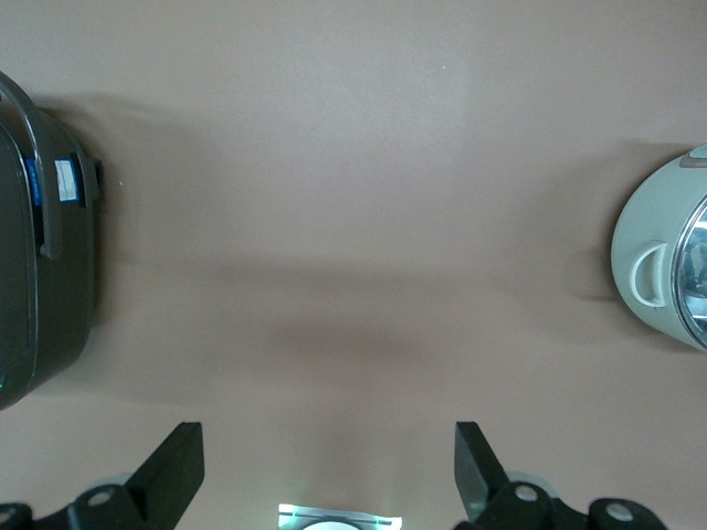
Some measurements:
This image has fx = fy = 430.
<question>From where the fingers are now, what move reaches the big black cooker at (39, 254)? Give all three directions. Answer in cm. Digits only. Use signs: + is left and down and forward.</question>
<answer>31.3, -5.4, 27.2</answer>
